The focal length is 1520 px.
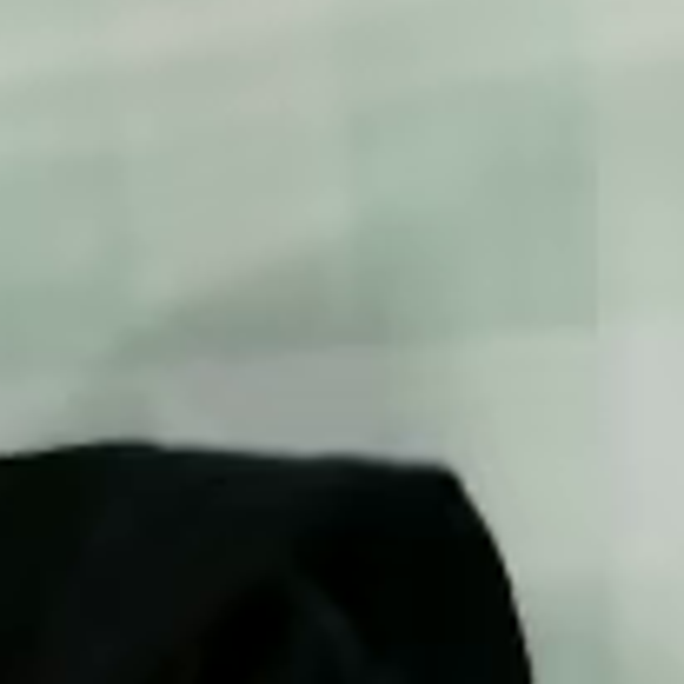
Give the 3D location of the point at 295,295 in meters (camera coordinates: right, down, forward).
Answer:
(-0.008, -0.008, 0.268)

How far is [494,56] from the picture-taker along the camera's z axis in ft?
0.836

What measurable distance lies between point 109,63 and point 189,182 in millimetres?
26

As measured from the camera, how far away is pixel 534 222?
0.255 meters

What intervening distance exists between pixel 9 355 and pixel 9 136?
4.1cm

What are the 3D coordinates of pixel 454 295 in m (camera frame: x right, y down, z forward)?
(0.019, -0.008, 0.260)

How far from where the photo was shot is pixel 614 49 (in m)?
0.249

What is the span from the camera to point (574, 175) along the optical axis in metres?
0.253

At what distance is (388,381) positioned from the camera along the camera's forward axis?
0.265 m

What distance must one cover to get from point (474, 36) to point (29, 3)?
0.268 feet

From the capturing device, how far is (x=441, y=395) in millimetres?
262

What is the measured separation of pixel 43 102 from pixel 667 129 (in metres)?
0.110

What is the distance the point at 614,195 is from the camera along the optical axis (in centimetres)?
25.1

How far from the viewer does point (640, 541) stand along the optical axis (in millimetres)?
254

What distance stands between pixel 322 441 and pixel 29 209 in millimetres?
70

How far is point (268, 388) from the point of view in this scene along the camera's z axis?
27.1 cm

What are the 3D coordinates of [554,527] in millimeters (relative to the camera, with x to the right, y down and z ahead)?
(35, 31, 258)

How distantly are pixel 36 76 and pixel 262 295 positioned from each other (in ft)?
0.192
